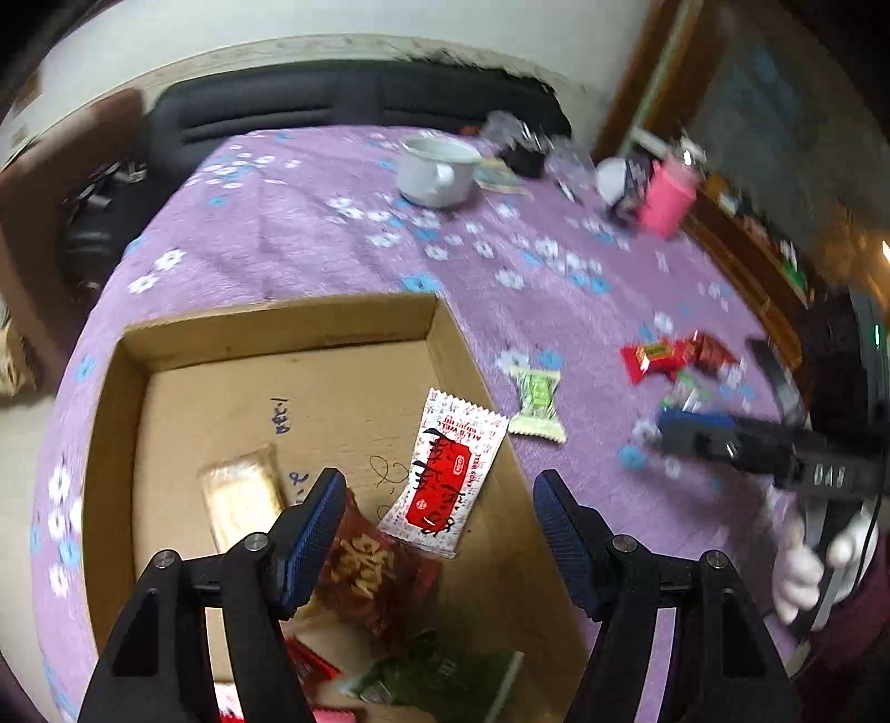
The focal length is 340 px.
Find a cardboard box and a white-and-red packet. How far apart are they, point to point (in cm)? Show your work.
Cardboard box: pixel (189, 387), depth ≈ 16.5 cm
White-and-red packet: pixel (459, 437), depth ≈ 15.0 cm
Gap in the image plane ≈ 16.0 cm
Depth gap = 16.5 - 15.0 = 1.5 cm
Distance = √(gap in the image plane² + depth gap²) = √(16.0² + 1.5²) = 16.1 cm
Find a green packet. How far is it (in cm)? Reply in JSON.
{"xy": [535, 417], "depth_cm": 19.0}
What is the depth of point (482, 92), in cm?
102.4
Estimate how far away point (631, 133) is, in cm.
108.0
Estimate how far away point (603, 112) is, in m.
1.267
